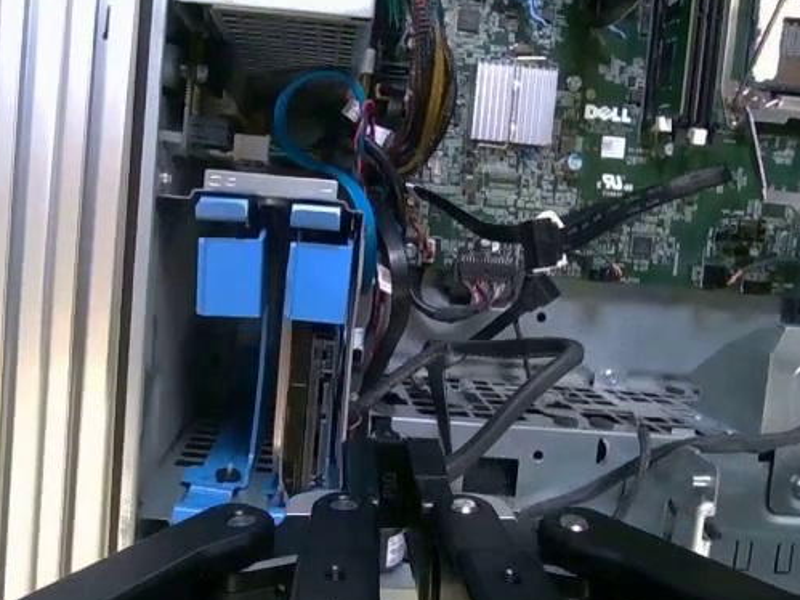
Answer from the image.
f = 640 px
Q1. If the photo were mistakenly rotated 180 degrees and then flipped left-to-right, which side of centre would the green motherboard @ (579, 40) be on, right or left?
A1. right

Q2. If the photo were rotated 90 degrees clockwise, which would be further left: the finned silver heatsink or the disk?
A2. the disk

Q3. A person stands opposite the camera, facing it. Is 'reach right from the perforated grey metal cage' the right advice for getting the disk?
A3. yes

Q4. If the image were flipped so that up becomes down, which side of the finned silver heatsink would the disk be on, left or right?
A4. left

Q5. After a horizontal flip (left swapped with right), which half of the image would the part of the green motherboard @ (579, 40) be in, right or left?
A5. left

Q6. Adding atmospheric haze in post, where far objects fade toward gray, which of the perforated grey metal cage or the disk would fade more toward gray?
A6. the perforated grey metal cage

